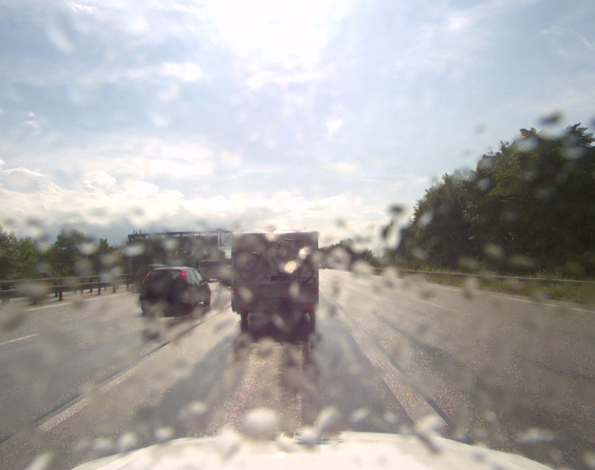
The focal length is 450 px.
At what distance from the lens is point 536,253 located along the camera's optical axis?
25489 mm

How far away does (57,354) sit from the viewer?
772 centimetres

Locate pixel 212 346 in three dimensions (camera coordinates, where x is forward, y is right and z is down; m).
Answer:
(8.49, -1.63, 2.11)

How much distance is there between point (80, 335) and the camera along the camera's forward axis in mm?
9897

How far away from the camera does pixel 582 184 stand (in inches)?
875

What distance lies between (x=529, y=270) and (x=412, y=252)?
28682mm

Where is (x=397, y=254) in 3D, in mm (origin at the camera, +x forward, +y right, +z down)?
(65662, 14695, 2962)

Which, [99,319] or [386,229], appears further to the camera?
[386,229]

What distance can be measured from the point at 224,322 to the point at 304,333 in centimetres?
196

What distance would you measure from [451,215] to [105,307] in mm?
33618

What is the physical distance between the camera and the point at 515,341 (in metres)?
8.28

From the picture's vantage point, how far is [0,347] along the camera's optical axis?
8.48 metres

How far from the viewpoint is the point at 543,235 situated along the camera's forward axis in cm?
2517

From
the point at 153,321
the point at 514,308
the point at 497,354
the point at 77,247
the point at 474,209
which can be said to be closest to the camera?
the point at 497,354

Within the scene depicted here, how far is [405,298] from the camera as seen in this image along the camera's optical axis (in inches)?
735

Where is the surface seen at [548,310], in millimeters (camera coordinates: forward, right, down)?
(13594, 7641, 2290)

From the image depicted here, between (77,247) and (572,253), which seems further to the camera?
(77,247)

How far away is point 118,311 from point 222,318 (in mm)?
4274

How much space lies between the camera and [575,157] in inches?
956

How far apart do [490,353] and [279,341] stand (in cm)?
383

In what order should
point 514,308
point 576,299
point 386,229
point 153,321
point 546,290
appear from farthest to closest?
1. point 386,229
2. point 546,290
3. point 576,299
4. point 514,308
5. point 153,321

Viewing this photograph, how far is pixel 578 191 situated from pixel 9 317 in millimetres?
24840

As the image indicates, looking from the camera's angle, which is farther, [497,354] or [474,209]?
[474,209]
